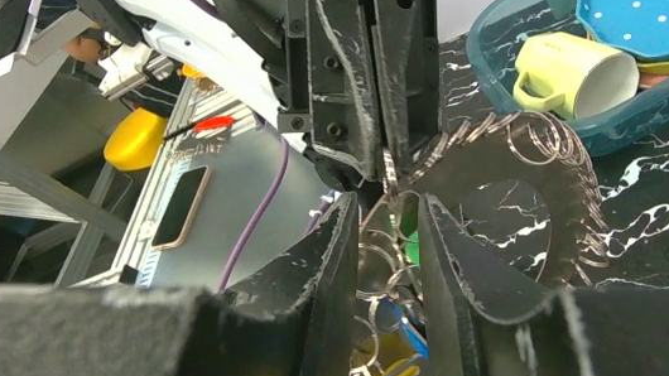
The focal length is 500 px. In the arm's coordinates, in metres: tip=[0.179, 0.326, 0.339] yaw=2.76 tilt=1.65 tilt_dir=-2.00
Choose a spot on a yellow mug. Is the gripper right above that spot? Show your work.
Yellow mug: at (571, 76)
Where the gripper would land: below the picture
Error right in the picture ≈ 0.071 m
Error up in the picture ≈ 0.283 m
Picture right, in the arm's axes = (cos(yaw), sin(yaw)) = (cos(2.76), sin(2.76)) = (-0.928, 0.372)
Picture up, in the arm's axes = (-sin(yaw), cos(yaw)) = (-0.372, -0.928)
Move = error right × picture right + error up × picture up = 0.071 × (-0.928, 0.372) + 0.283 × (-0.372, -0.928) = (-0.171, -0.236) m
Target = tip + move = (0.179, 0.326) + (-0.171, -0.236) = (0.008, 0.090) m
Length of the move = √((-0.171)² + (-0.236)²) = 0.291 m
Lined up (within 0.02 m)? 0.291 ≥ 0.02, so no
